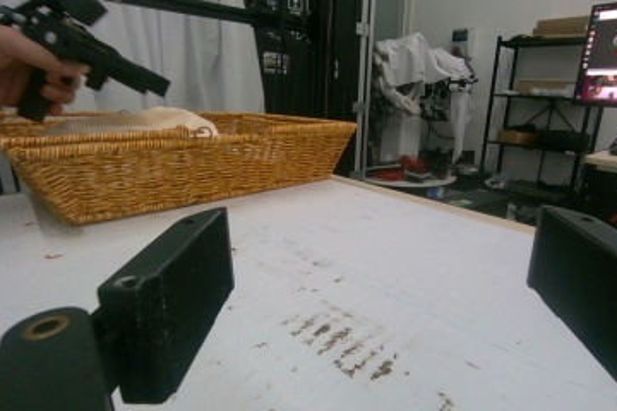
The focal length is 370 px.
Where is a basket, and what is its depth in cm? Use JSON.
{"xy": [180, 163], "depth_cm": 38.6}
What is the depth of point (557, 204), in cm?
260.7
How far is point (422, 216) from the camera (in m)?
0.42
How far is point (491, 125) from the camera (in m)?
3.07
